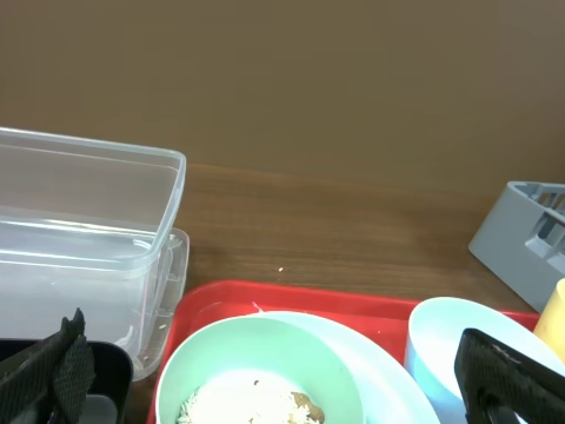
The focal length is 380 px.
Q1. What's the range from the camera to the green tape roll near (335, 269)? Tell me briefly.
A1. This image doesn't seem to have a green tape roll in it.

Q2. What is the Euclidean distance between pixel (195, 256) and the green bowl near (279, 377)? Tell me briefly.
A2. My estimate is 16.8 cm.

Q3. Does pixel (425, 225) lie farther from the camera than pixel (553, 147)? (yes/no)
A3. No.

